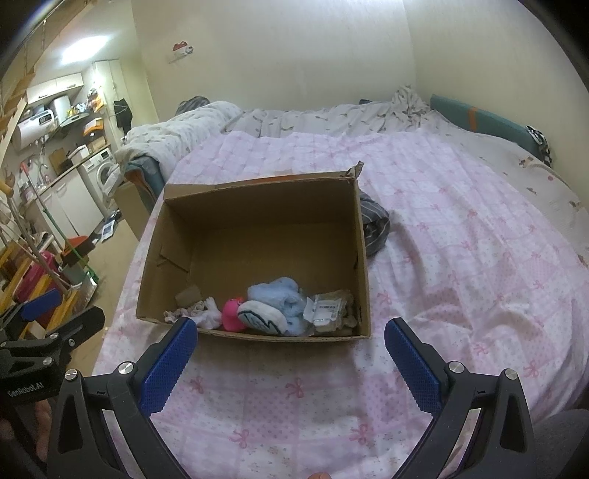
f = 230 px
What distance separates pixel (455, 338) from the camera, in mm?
211 millimetres.
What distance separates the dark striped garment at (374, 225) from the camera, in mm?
350 millimetres.
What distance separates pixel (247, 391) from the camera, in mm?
233 millimetres.
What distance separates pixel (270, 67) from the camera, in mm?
1208 millimetres.
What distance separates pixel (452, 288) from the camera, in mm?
269 millimetres.
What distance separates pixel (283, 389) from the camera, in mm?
229 millimetres.
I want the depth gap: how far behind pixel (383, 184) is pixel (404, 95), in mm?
638 millimetres, approximately.
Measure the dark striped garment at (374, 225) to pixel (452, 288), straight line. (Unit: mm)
About 161 millimetres apart.
